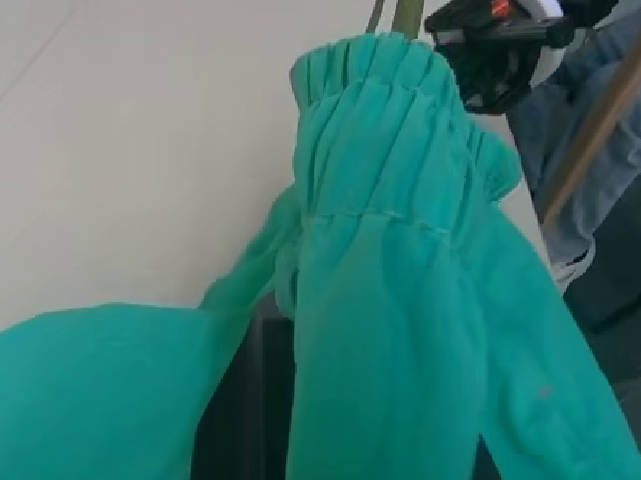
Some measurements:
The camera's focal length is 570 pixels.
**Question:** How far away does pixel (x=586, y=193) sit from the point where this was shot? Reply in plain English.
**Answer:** Depth: 114.5cm.

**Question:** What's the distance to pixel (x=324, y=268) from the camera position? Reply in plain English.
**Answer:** Roughly 6.7cm from the viewpoint.

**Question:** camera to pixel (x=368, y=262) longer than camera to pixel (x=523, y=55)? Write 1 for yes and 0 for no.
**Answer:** 0

